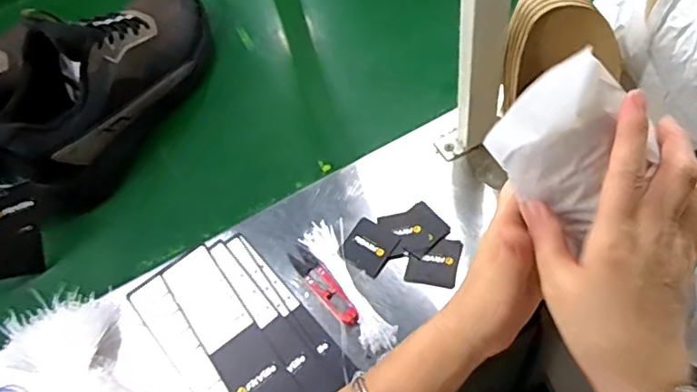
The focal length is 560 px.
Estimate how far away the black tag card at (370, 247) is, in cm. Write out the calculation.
Edges: (356, 224), (398, 256)
Actual size ≈ 5.4 cm
Size in the image = sqrt((398 - 356)^2 + (256 - 224)^2) = 53 px
Depth = focal length * actual size / size in the image = 560 * 5.4 / 53 = 57.1 cm
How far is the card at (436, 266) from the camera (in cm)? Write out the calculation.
Edges: (408, 256), (458, 265)
Actual size ≈ 5.2 cm
Size in the image = sqrt((458 - 408)^2 + (265 - 256)^2) = 51 px
Depth = focal length * actual size / size in the image = 560 * 5.2 / 51 = 57.1 cm
